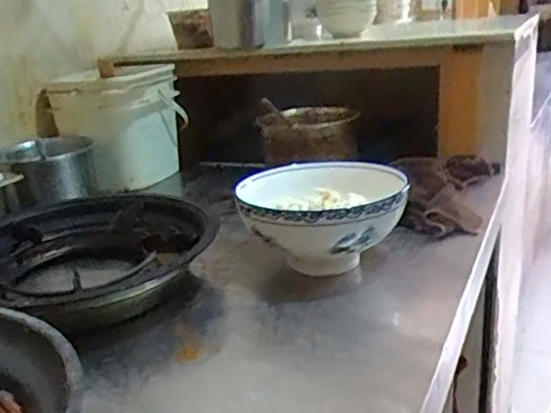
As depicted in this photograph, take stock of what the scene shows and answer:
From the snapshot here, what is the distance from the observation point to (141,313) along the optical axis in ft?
2.12

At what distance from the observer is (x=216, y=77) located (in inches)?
47.94

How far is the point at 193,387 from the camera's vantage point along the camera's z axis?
51.3 centimetres

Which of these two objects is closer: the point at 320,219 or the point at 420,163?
the point at 320,219

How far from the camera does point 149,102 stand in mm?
1082

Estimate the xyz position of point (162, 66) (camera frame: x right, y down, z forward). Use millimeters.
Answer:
(-211, -259, 1142)

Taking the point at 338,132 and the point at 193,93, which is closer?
the point at 338,132

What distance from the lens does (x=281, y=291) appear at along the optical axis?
26.16 inches

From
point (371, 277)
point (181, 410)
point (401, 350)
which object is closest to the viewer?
point (181, 410)

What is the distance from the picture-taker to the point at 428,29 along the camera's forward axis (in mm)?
1761

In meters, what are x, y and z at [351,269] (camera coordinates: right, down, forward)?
(0.087, 0.073, 0.709)

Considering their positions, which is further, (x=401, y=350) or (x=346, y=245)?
(x=346, y=245)

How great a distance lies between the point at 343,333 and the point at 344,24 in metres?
0.74

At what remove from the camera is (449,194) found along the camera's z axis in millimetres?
812

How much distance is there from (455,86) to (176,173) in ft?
1.76

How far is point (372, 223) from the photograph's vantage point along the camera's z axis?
2.135ft

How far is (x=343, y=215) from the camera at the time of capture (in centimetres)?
63.1

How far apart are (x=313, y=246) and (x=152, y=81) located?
0.58 metres

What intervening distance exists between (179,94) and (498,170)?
1.895 ft

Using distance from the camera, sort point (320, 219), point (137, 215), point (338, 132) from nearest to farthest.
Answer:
point (320, 219)
point (137, 215)
point (338, 132)

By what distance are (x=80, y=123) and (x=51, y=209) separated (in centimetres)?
27.3

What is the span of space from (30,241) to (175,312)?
269 millimetres

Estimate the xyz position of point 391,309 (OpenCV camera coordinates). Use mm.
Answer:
(116, 103, 614)
